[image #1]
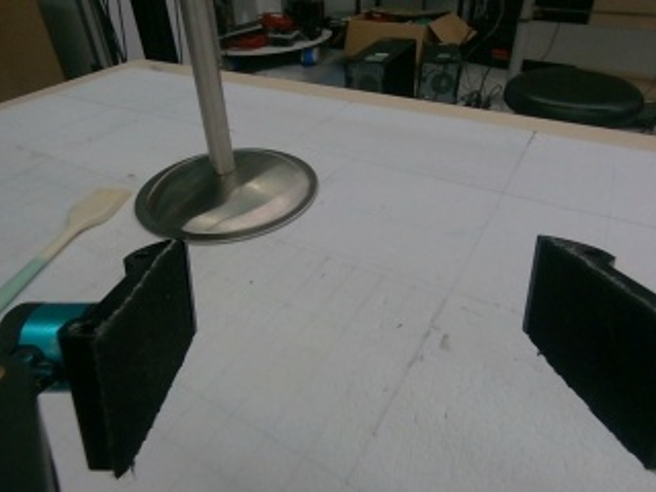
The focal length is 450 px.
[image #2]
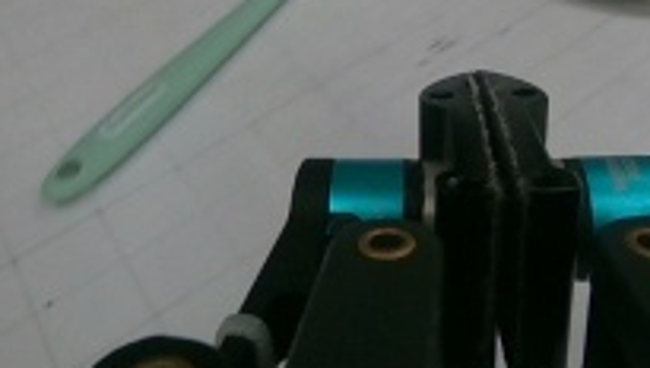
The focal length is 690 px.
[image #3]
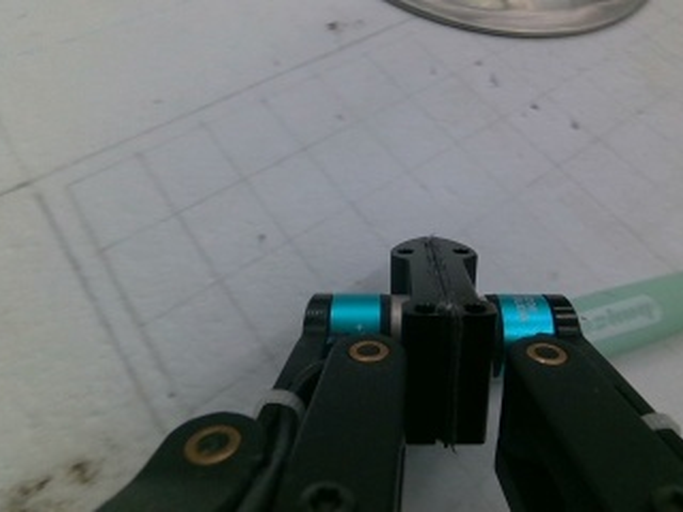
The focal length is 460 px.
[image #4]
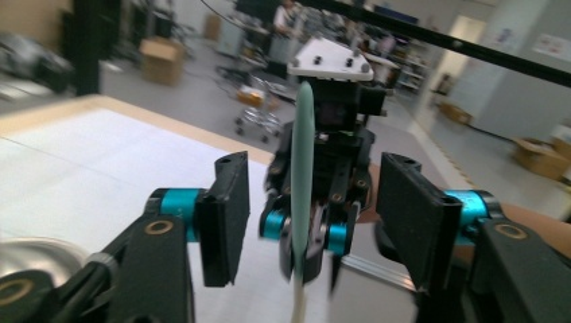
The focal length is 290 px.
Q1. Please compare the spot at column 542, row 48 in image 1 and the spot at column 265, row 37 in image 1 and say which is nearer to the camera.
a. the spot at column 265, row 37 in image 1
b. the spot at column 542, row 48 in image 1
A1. b. the spot at column 542, row 48 in image 1

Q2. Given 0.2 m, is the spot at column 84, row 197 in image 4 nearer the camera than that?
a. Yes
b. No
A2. b. No

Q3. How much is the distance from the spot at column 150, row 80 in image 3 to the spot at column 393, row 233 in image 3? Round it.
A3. 0.1 m

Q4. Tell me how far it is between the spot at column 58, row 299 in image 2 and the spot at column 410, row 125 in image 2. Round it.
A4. 0.1 m

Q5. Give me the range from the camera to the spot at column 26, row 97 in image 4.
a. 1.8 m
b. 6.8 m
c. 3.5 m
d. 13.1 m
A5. a. 1.8 m

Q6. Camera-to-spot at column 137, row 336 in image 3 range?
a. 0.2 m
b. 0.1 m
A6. b. 0.1 m

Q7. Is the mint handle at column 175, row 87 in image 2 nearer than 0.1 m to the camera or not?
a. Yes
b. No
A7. b. No

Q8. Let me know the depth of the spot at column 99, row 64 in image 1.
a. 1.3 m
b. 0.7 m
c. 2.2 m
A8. c. 2.2 m

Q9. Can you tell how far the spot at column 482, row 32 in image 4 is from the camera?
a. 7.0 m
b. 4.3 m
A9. b. 4.3 m

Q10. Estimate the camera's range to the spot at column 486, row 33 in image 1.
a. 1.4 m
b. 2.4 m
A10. b. 2.4 m

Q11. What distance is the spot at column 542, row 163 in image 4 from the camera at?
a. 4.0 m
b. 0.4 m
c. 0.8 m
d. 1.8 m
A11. a. 4.0 m

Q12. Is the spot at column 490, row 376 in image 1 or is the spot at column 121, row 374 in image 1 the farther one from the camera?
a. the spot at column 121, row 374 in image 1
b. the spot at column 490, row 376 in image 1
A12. b. the spot at column 490, row 376 in image 1

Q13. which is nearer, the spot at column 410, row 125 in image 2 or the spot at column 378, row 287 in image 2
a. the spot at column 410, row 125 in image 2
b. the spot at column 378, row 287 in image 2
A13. b. the spot at column 378, row 287 in image 2

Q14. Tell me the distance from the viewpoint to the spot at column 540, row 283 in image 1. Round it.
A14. 0.1 m

